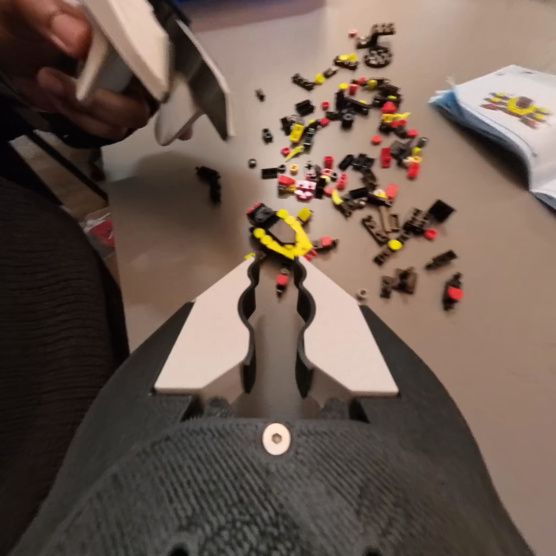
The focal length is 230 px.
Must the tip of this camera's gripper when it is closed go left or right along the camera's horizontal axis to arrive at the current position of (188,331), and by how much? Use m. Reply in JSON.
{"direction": "left", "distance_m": 0.031}

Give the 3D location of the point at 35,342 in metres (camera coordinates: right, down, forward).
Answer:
(-0.145, 0.038, 0.140)

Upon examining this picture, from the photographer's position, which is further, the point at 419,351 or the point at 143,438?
the point at 419,351

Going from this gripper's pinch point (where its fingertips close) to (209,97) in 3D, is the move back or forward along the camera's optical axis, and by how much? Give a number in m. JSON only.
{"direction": "back", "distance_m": 0.024}

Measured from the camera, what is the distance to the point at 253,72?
0.28 metres

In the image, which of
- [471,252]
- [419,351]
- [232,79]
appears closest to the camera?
[419,351]

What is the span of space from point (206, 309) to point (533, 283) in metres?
0.23

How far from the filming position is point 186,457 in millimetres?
47

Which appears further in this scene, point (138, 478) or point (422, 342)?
point (422, 342)

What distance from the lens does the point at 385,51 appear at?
26.3cm

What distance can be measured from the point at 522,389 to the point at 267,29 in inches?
17.96

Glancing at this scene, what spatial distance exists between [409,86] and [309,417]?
1.084 feet

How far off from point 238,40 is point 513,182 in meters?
0.35

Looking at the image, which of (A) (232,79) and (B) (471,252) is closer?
(B) (471,252)

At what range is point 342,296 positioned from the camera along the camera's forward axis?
0.319 feet

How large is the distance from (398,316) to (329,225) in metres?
0.09

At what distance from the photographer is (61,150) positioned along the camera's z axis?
126.1 cm

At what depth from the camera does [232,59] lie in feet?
0.95

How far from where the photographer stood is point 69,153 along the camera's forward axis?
1253mm

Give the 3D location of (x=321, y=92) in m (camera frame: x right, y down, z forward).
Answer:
(0.048, -0.203, 0.255)

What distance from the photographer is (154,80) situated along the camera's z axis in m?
0.09

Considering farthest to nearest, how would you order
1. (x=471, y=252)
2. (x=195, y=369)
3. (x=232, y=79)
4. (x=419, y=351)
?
1. (x=232, y=79)
2. (x=471, y=252)
3. (x=419, y=351)
4. (x=195, y=369)

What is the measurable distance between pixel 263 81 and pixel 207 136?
0.10m

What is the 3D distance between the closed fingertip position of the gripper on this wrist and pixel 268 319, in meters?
0.05

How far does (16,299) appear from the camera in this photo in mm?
143

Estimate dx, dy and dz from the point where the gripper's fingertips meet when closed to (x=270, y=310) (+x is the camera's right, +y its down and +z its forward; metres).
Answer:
(-0.006, 0.039, 0.026)

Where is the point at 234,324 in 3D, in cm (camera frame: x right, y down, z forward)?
(-1.5, 1.7, 8.3)
